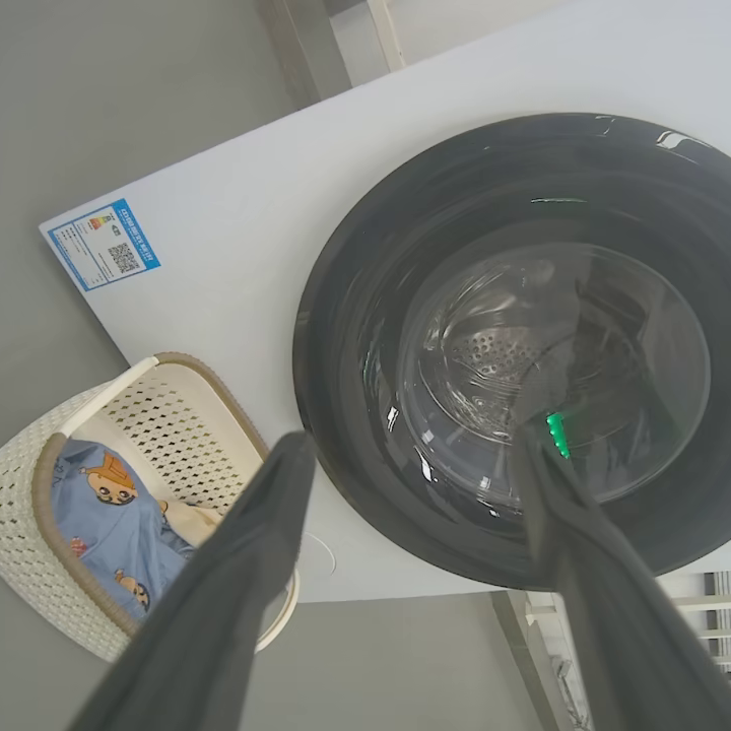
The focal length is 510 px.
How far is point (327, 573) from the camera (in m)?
0.64
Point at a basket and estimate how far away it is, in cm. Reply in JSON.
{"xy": [163, 414], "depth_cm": 51.2}
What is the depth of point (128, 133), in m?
0.63
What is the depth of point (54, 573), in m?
0.35
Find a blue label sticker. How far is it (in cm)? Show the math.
Location: (105, 247)
Opposite edges: (88, 214), (118, 279)
Size in the image = √((118 - 88)² + (279 - 214)²) = 72 px
Physical size ≈ 6.4 cm
Depth = focal length · physical size / size in the image = 510 · 6.4 / 72 = 45.3 cm
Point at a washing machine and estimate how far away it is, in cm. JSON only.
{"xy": [529, 224], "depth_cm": 39.2}
